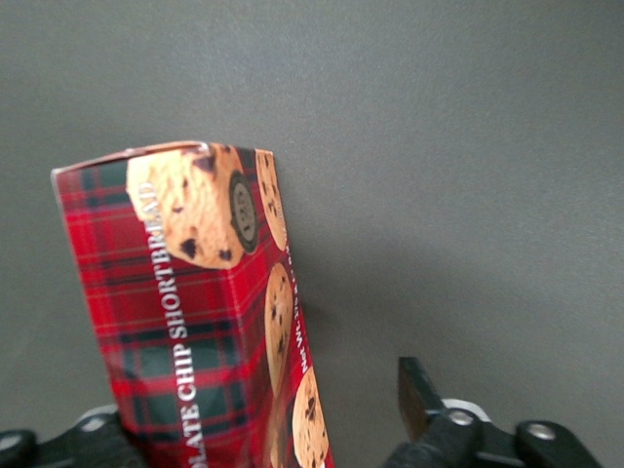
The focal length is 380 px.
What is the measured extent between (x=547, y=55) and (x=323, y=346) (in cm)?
16.7

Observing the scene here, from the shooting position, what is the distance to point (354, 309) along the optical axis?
18.2cm

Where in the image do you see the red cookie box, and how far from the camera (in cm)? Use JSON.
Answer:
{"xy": [201, 312], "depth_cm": 9.5}

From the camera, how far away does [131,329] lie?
9.4cm

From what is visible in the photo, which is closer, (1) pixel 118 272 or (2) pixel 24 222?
(1) pixel 118 272

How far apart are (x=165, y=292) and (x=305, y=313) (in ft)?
0.322

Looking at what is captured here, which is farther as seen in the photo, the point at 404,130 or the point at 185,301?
the point at 404,130

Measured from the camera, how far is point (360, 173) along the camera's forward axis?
17.2 cm

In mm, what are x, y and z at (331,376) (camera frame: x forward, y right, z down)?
(187, 8, 68)

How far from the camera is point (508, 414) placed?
19.0 centimetres

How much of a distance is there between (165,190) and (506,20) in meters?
0.162

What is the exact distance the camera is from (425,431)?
0.109 metres

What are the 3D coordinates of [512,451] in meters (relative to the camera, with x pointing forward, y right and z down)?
(0.096, 0.051, 0.055)

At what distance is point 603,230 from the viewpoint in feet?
0.579

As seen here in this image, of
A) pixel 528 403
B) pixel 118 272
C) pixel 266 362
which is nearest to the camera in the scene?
pixel 118 272

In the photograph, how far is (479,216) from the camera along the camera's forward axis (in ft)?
0.576

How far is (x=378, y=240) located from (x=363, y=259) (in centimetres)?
1.2

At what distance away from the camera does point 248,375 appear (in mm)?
100
